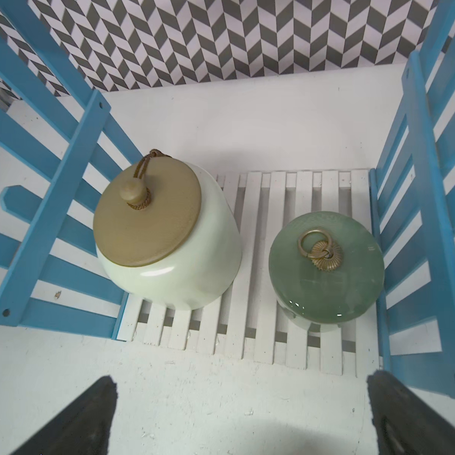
Operator: How far away is the blue side fence at pixel x=426, y=220 from the hand's fingertips? Report lengths in cm.
Robot: ~15.0 cm
